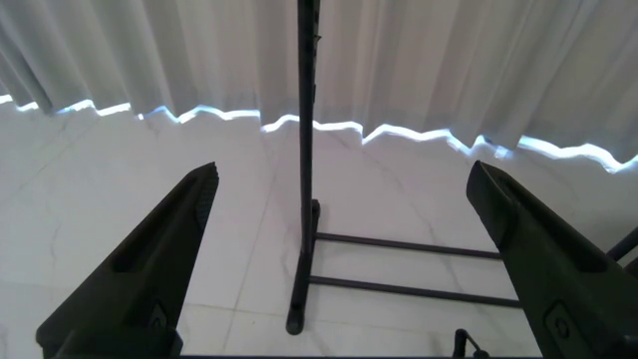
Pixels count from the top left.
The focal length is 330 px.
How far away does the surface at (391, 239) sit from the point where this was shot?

98.6cm.

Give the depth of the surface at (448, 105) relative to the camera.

130.2cm.

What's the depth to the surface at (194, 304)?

80.9cm.

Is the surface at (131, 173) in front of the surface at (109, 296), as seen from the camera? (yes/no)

No.

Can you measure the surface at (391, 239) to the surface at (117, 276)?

91.9cm.

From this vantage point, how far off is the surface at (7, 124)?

131.1cm.

